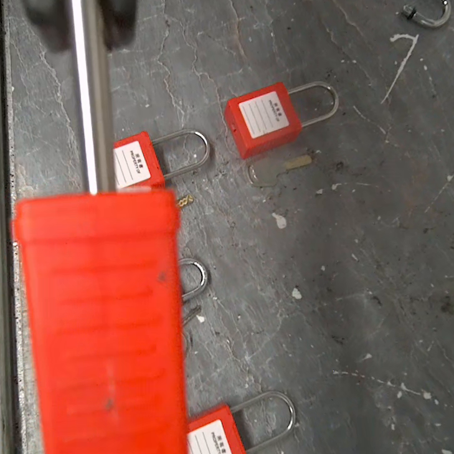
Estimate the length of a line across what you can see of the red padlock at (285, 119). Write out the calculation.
Real size ≈ 4.2 cm
Endpoints: (272, 84), (293, 140)
Apparent size = sqrt((293 - 272)^2 + (140 - 84)^2) = 60 px
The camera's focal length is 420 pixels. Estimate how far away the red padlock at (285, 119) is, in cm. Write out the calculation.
Distance = focal length * real size / apparent size = 420 * 4.2 / 60 = 29.4 cm
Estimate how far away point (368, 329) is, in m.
0.304
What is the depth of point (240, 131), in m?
0.304
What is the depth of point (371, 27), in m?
0.350
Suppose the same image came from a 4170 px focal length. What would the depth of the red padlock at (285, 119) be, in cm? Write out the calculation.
Distance = focal length * real size / apparent size = 4170 * 4.2 / 60 = 291.9 cm
